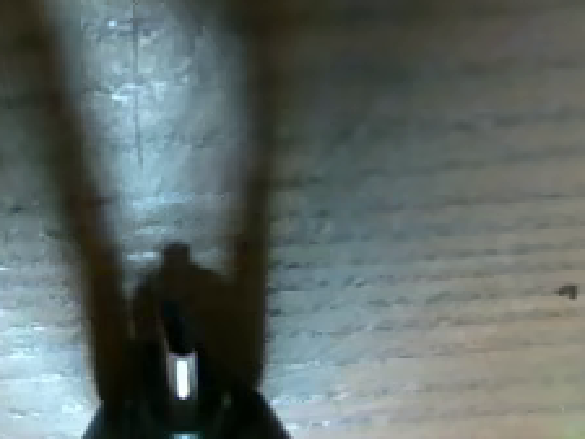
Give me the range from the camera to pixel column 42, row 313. 0.076 metres
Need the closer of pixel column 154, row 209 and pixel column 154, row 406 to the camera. pixel column 154, row 209
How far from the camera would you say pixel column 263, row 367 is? 0.090 metres
